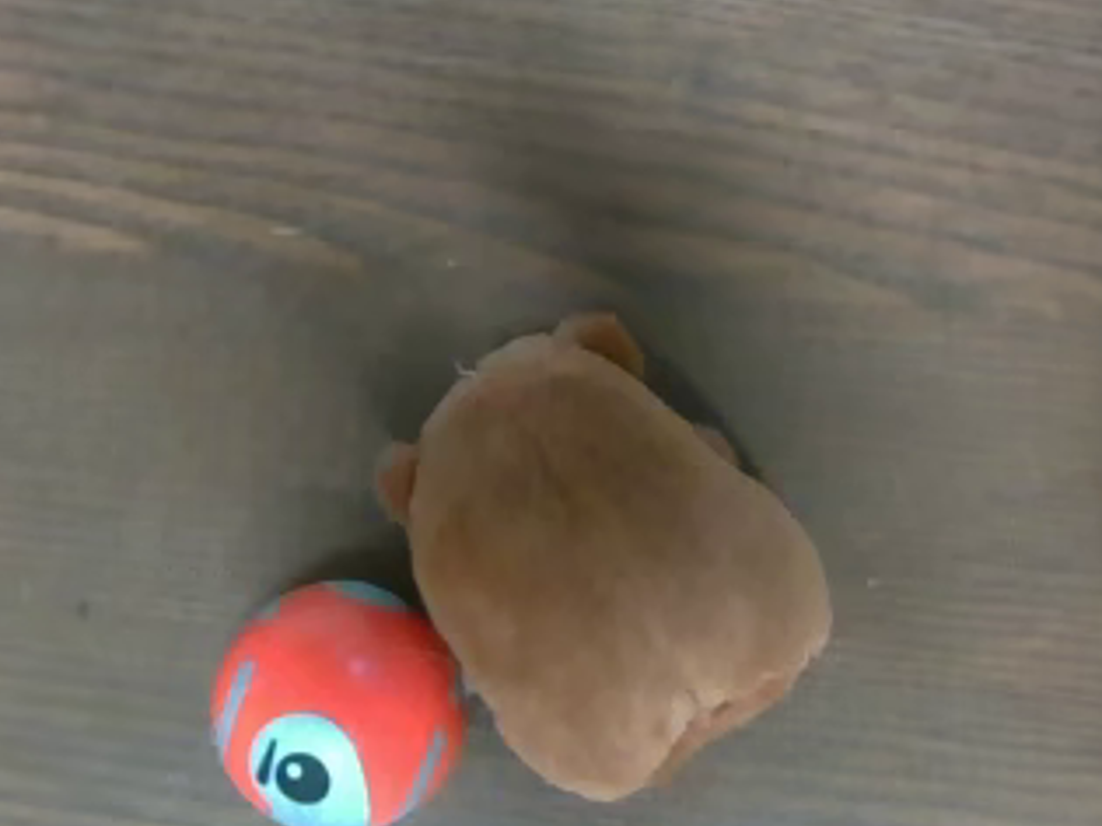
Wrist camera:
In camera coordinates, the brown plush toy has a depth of 0.226 m.
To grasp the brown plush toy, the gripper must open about 0.072 m.
